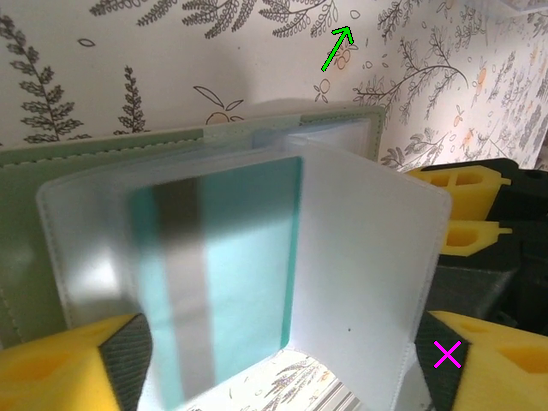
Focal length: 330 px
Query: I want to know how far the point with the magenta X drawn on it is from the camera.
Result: Around 7.9 centimetres.
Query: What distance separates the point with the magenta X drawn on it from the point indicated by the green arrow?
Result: ~11.9 centimetres
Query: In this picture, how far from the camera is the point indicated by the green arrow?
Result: Its depth is about 13.1 centimetres.
